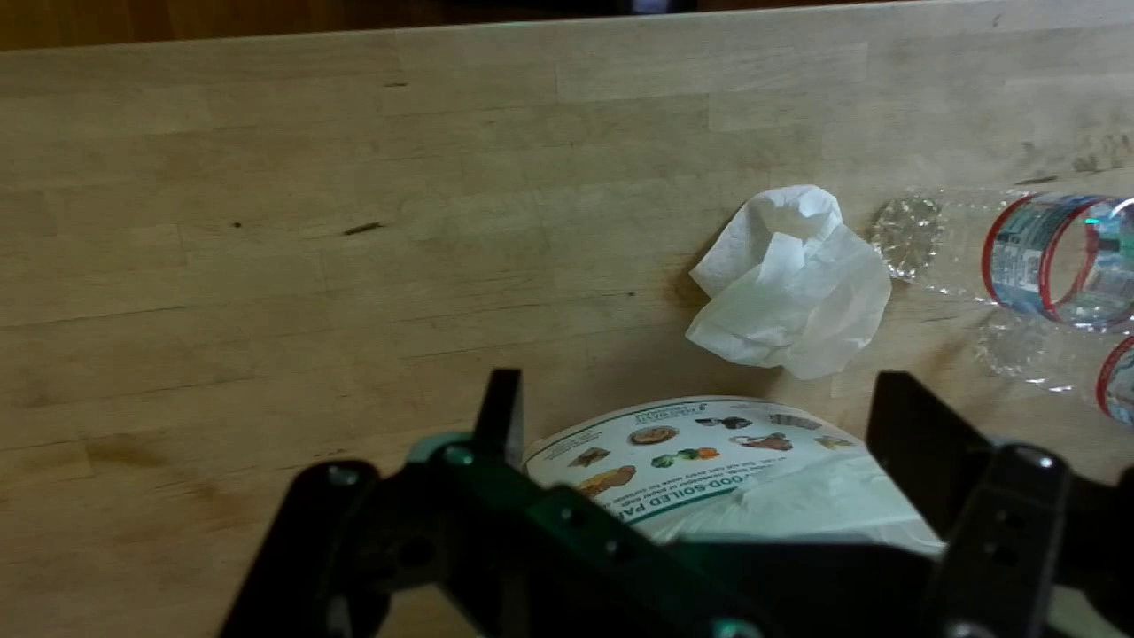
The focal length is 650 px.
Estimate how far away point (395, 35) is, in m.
0.347
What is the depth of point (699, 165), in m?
0.391
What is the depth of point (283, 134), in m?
0.348
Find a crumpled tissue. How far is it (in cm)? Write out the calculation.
Position in the image: (788, 278)
Edge pixels: (719, 235), (864, 347)
Apparent span = √((864 − 719)² + (347 − 235)²) = 183 px
Physical span ≈ 11.2 cm
Depth = focal length × physical span / apparent span = 650 × 11.2 / 183 = 39.8 cm
